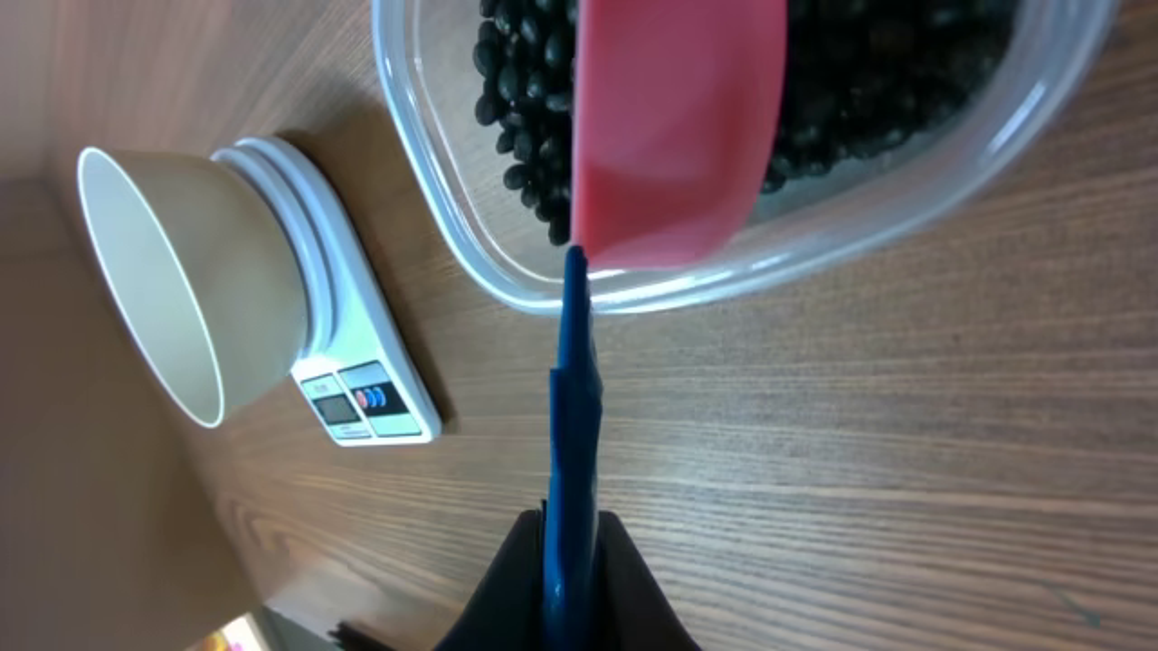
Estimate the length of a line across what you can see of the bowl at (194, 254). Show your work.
Physical size ≈ 13.7 cm
Opposite edges: (146, 154), (260, 394)
Apparent size = sqrt((260 - 146)^2 + (394 - 154)^2) = 266 px
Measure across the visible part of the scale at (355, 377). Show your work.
Physical size ≈ 21.2 cm
Opposite edges: (248, 139), (387, 443)
Apparent size = sqrt((387 - 248)^2 + (443 - 139)^2) = 334 px
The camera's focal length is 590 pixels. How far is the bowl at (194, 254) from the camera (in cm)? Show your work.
Depth = focal length * physical size / apparent size = 590 * 13.7 / 266 = 30.4 cm
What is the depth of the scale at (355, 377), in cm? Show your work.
Depth = focal length * physical size / apparent size = 590 * 21.2 / 334 = 37.4 cm
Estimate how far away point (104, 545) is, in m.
0.891
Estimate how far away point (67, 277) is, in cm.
90.3
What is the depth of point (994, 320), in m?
0.163
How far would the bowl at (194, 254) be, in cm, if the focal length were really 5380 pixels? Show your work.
Depth = focal length * physical size / apparent size = 5380 * 13.7 / 266 = 277.1 cm
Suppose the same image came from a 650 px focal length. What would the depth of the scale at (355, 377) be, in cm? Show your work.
Depth = focal length * physical size / apparent size = 650 * 21.2 / 334 = 41.3 cm
